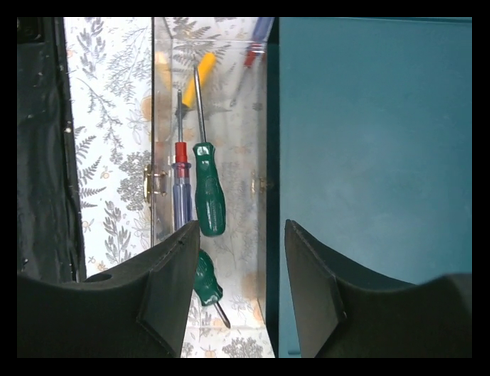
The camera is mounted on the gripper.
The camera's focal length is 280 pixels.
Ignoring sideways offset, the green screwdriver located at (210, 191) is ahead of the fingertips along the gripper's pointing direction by 0.102 meters.
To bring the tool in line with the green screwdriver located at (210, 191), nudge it left.
